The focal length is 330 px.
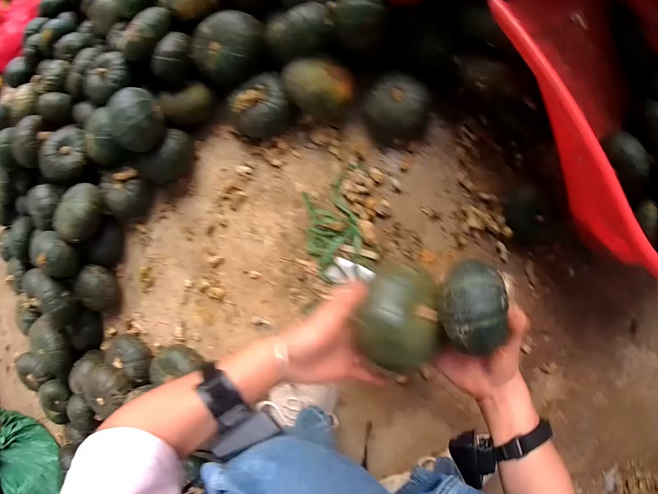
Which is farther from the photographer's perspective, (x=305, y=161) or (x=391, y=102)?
(x=305, y=161)

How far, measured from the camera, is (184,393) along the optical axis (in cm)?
27.3

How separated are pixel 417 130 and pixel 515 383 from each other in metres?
0.38

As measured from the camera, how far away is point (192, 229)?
55.6cm

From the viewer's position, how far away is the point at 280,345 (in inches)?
12.25

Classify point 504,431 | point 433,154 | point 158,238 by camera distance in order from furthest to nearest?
1. point 158,238
2. point 433,154
3. point 504,431

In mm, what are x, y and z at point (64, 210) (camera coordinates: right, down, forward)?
(-452, -64, 436)

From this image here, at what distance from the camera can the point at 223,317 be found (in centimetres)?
55.0

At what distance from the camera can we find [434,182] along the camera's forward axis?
498 millimetres

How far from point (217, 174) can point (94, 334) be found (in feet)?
1.40

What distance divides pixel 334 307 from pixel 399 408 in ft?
1.01

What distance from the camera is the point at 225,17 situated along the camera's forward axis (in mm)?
407

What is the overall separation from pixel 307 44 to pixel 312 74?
49 millimetres

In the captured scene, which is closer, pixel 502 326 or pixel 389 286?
pixel 502 326

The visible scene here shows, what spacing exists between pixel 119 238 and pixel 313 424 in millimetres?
484

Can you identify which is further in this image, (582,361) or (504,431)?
(582,361)

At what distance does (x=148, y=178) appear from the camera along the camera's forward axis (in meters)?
0.50

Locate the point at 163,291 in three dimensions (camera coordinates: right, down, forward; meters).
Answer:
(-0.306, 0.083, 0.559)

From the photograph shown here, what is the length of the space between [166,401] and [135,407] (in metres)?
0.03

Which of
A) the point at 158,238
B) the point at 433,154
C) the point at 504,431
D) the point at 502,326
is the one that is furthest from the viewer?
the point at 158,238

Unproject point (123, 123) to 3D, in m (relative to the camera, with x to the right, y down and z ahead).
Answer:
(-0.304, -0.185, 0.402)

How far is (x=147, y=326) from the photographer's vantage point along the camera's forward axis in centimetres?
56.1

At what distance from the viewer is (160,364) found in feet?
1.62
